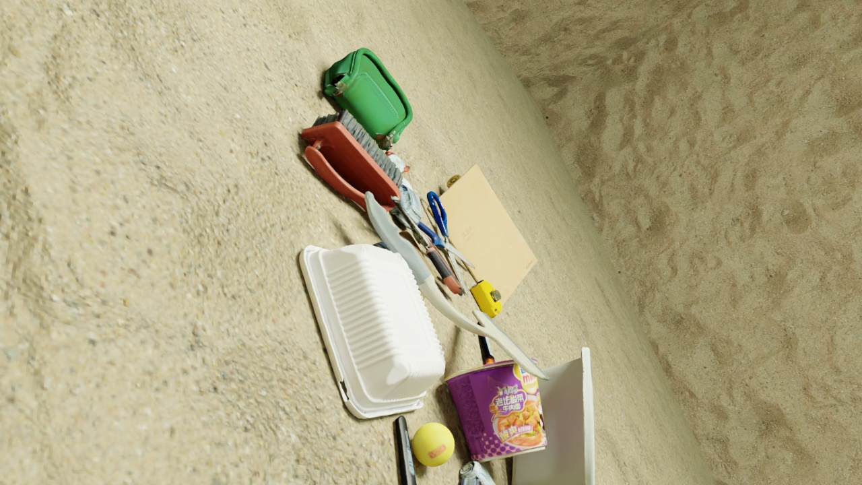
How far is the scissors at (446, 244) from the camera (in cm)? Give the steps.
Edges: (428, 192), (463, 295)
Real span across the view ≈ 16.5 cm
Span in pixels = √((463 − 428)² + (295 − 192)²) = 109 px
Focal length ≈ 620 px
Depth = focal length × real span / span in pixels = 620 × 16.5 / 109 = 93.9 cm
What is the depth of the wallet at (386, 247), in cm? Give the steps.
Edges: (375, 242), (427, 298)
Real span across the view ≈ 9.2 cm
Span in pixels = √((427 − 375)² + (298 − 242)²) = 76 px
Depth = focal length × real span / span in pixels = 620 × 9.2 / 76 = 75.1 cm
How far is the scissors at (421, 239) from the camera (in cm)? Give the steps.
Edges: (393, 197), (460, 294)
Real span across the view ≈ 15.1 cm
Span in pixels = √((460 − 393)² + (294 − 197)²) = 118 px
Depth = focal length × real span / span in pixels = 620 × 15.1 / 118 = 79.3 cm
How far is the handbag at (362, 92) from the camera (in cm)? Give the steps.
Edges: (335, 62), (406, 127)
Real span across the view ≈ 13.5 cm
Span in pixels = √((406 − 335)² + (127 − 62)²) = 96 px
Depth = focal length × real span / span in pixels = 620 × 13.5 / 96 = 87.2 cm
